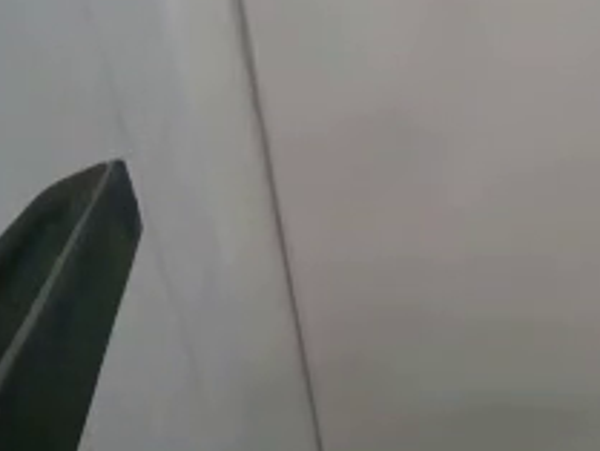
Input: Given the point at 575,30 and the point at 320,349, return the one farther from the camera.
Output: point at 320,349
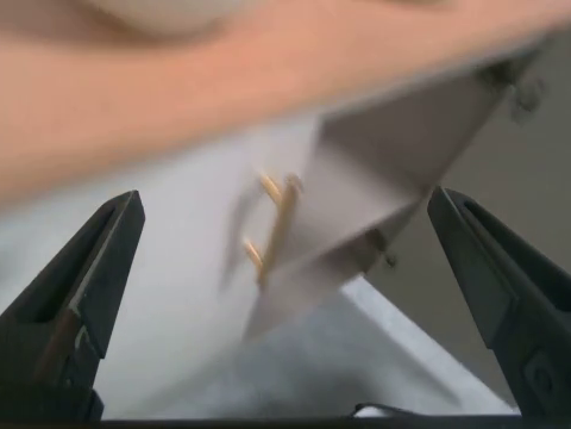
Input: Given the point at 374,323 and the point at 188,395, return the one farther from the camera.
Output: point at 374,323
